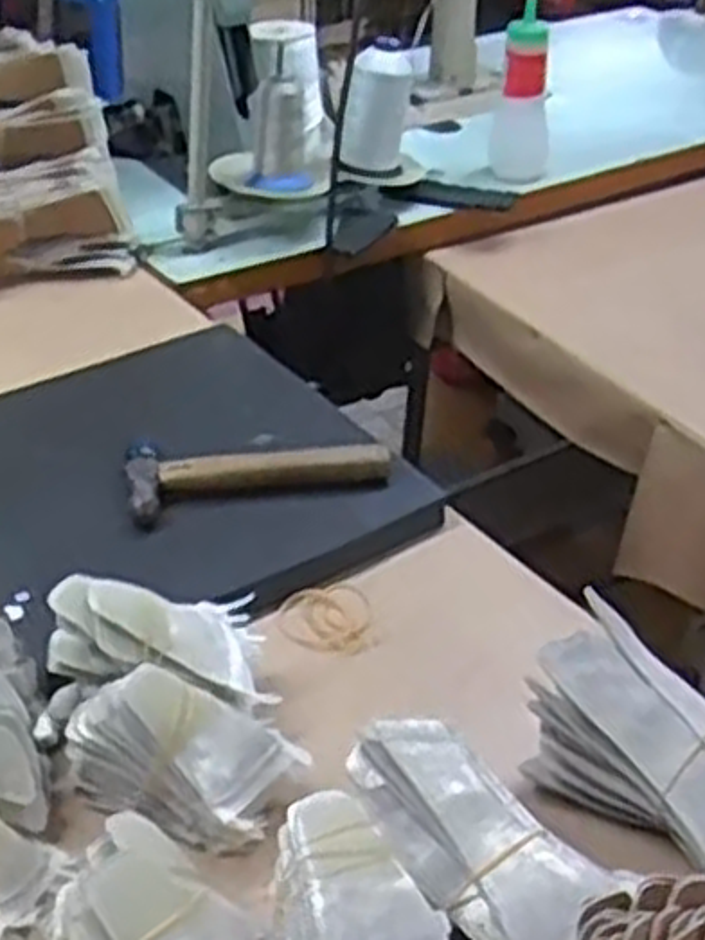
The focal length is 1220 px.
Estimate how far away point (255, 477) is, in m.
0.872
